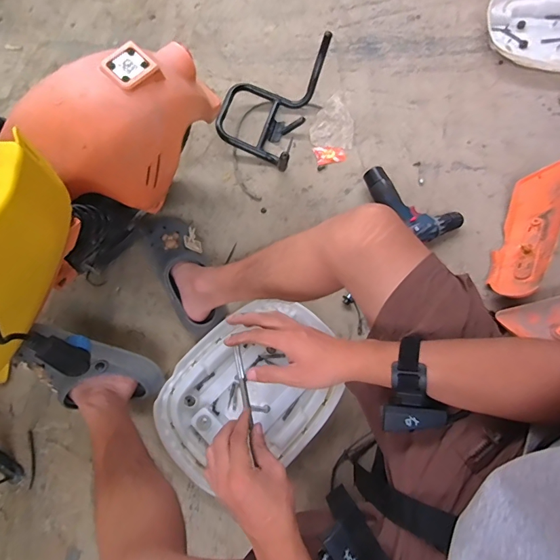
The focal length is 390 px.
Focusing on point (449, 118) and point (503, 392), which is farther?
point (449, 118)

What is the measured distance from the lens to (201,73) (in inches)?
40.36

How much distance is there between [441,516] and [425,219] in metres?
0.590

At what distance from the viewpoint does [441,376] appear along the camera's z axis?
0.409m

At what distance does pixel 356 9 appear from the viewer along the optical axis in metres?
1.099

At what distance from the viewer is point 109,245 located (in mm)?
665

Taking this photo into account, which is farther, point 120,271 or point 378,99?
point 378,99

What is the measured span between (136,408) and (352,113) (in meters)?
0.826

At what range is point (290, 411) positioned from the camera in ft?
2.430

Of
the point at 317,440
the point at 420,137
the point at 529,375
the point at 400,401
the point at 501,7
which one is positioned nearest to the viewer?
the point at 529,375

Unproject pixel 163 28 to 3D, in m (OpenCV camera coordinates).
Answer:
(-0.319, -0.691, 1.080)

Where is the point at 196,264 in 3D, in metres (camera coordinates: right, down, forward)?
(-0.160, -0.029, 0.755)

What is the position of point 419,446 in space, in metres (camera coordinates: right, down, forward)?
(0.158, 0.189, 0.446)

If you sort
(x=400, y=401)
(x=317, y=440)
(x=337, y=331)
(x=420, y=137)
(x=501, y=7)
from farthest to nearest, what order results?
(x=501, y=7) > (x=420, y=137) > (x=337, y=331) > (x=317, y=440) > (x=400, y=401)

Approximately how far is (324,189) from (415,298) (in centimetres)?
49.7

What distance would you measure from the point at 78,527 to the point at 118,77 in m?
0.725

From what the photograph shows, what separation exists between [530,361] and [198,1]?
1.215 meters

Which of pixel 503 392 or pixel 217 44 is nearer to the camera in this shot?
pixel 503 392

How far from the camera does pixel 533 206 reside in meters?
0.854

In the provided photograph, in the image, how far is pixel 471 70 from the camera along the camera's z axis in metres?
1.013

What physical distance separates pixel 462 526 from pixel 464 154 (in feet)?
2.706

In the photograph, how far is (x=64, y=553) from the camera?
663mm

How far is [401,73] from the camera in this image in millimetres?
1013
